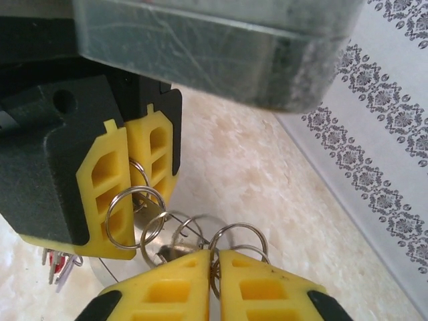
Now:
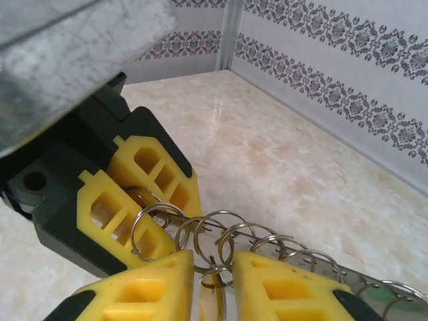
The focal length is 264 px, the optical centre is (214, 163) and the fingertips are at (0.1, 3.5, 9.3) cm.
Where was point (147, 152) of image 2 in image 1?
[160, 133]
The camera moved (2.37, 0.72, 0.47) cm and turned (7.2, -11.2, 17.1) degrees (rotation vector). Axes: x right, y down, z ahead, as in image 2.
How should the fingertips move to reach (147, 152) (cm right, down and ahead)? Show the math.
In image 1: (160, 133)
Lens distortion: small
With the camera's turn undone = (160, 133) rotated by (-7.2, 11.2, -17.1) degrees = (210, 175)
Shift in x = 210 - 147 = 63 px
Pixels from centre = 210 - 214 = -4 px
Depth = (focal length * move right - pixels from centre * move ahead) / shift = (264 * 2.37 - (-4) * 0.47) / 63 = (625.68 - (-1.88)) / 63 = 627.56 / 63 = 10.0 cm
Right of the camera = (x - centre x) * depth / focal length = (147 - 214) * 10.0 / 264 = -2.5 cm
Down from the camera = (y - centre y) * depth / focal length = (152 - 163) * 10.0 / 264 = -0.4 cm
From the fingertips = (right, down, depth) - fingertips = (-2.5, -0.4, 10.0) - (0.1, 3.5, 9.3) = (-2.6, -3.9, 0.7) cm
Between the fingers? no
